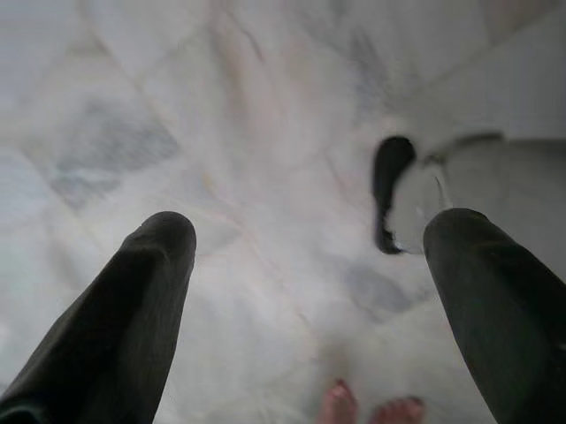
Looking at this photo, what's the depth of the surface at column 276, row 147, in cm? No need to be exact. About 61 cm
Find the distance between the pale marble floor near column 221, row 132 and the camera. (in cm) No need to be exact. About 61 cm
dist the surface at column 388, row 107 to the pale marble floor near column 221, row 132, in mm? About 281 mm
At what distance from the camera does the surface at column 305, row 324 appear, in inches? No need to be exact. About 26 in
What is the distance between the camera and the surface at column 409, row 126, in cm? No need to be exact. About 59 cm
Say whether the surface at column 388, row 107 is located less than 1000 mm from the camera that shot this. Yes
